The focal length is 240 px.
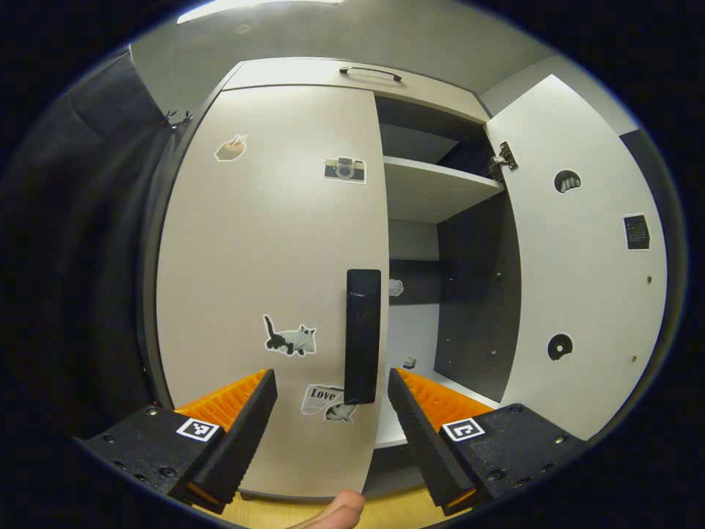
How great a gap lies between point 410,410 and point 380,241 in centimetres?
18.3

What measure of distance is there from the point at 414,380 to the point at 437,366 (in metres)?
0.483

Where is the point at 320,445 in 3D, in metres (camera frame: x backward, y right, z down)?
(-0.205, -0.033, 0.253)

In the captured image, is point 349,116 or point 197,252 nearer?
point 197,252

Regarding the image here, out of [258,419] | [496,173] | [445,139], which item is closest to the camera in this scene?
[258,419]

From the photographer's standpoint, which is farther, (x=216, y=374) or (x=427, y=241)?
(x=427, y=241)

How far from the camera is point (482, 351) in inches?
14.51

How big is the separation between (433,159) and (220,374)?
23.87 inches

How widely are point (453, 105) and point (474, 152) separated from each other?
0.114m

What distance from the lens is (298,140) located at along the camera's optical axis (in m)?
0.239

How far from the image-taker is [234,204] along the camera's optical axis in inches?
8.42

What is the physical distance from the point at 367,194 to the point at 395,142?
0.951ft

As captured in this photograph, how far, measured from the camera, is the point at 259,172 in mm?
224

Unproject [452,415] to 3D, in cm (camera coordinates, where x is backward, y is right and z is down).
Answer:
(-8.2, 5.0, 8.0)

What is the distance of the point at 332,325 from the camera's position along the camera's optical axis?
22.1 cm

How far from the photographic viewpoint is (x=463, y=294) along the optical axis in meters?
0.455

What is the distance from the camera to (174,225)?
0.195 m

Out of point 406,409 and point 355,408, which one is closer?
point 406,409

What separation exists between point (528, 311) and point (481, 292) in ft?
0.437

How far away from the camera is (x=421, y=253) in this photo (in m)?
0.535

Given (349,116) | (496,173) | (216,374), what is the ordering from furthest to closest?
(496,173)
(349,116)
(216,374)

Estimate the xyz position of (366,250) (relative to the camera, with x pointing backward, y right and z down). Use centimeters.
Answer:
(-23.7, 1.4, -1.6)

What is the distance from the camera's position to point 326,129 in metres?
0.249
